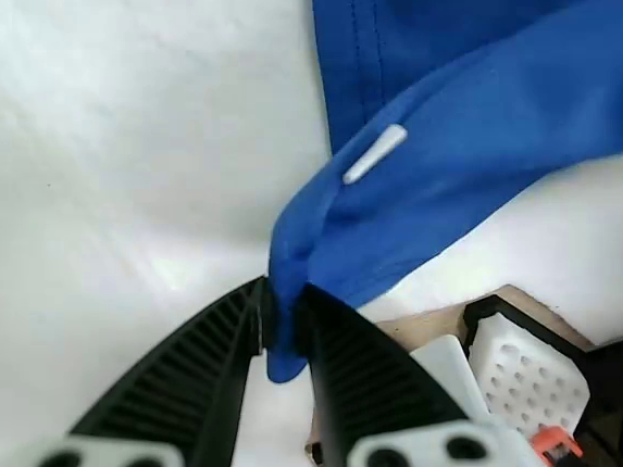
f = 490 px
### How far away does the spot at (124, 394) sit from the point where this was shot?
About 4 inches from the camera.

### Okay, the spot at (357, 284) versus the spot at (49, 451): which one's closer to the camera?
The spot at (49, 451) is nearer.

### Farther one, the spot at (281, 285) or the spot at (24, 452)?
I'd go with the spot at (281, 285).

